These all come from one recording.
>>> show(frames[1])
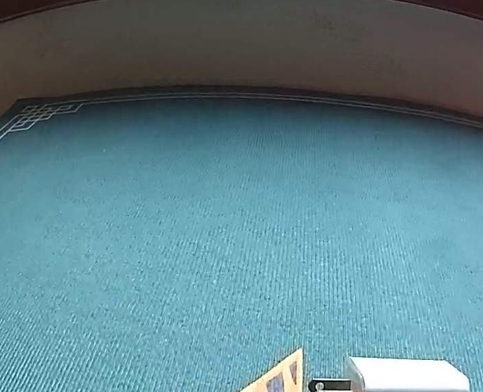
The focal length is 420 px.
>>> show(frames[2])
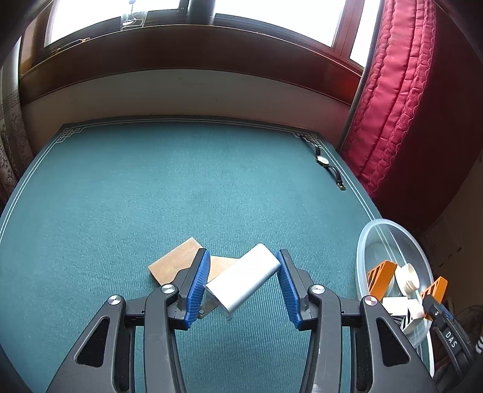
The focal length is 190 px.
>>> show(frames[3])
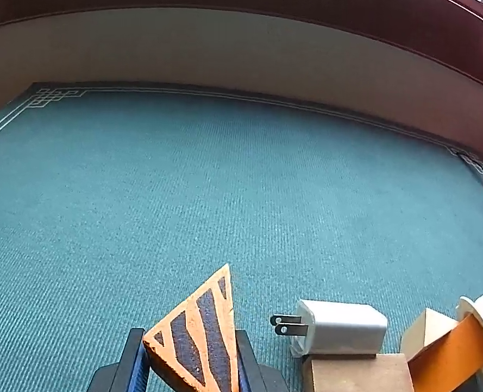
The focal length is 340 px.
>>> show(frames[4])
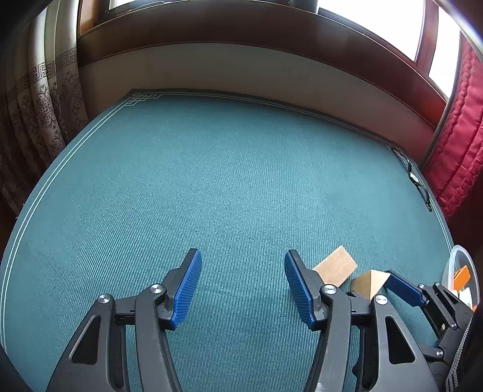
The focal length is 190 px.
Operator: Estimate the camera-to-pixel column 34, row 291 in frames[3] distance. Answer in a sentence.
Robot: In camera coordinates, pixel column 34, row 291 in frames[3] has a depth of 0.163 metres.
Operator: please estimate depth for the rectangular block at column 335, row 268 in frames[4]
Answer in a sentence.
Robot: The rectangular block at column 335, row 268 in frames[4] is at a depth of 0.136 metres.
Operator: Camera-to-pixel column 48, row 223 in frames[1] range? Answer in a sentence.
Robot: Along the camera's viewing axis, pixel column 48, row 223 in frames[1] is 0.259 metres out.
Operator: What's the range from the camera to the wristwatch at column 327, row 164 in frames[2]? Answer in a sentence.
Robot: From where the picture was taken, the wristwatch at column 327, row 164 in frames[2] is about 0.377 metres away.
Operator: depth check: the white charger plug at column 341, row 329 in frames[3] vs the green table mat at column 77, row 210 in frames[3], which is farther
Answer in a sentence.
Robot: Between the green table mat at column 77, row 210 in frames[3] and the white charger plug at column 341, row 329 in frames[3], the one that lies farther from the camera is the green table mat.
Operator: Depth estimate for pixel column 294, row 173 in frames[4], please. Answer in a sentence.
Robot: Pixel column 294, row 173 in frames[4] sits 0.220 metres from the camera.
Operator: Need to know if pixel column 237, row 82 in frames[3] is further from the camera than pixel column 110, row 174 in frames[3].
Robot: yep
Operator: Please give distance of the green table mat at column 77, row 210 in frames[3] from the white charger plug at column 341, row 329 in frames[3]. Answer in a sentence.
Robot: The green table mat at column 77, row 210 in frames[3] and the white charger plug at column 341, row 329 in frames[3] sit about 0.195 metres from each other.
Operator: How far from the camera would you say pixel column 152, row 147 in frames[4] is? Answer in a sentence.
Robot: Looking through the camera, pixel column 152, row 147 in frames[4] is about 0.219 metres away.
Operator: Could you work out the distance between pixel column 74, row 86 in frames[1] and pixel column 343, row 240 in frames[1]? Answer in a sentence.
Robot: The segment joining pixel column 74, row 86 in frames[1] and pixel column 343, row 240 in frames[1] has a length of 0.391 metres.
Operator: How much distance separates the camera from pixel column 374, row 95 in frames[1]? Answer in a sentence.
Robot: The camera is separated from pixel column 374, row 95 in frames[1] by 0.464 metres.
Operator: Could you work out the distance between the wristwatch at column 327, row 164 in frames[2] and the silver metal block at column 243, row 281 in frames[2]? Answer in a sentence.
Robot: Between the wristwatch at column 327, row 164 in frames[2] and the silver metal block at column 243, row 281 in frames[2], the distance is 0.363 metres.
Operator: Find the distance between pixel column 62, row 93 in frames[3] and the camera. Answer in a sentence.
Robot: Measured from the camera, pixel column 62, row 93 in frames[3] is 0.411 metres away.
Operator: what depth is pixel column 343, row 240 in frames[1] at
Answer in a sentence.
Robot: Pixel column 343, row 240 in frames[1] has a depth from the camera of 0.240 metres.
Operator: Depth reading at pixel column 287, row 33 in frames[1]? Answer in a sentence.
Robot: Relative to the camera, pixel column 287, row 33 in frames[1] sits at a depth of 0.440 metres.
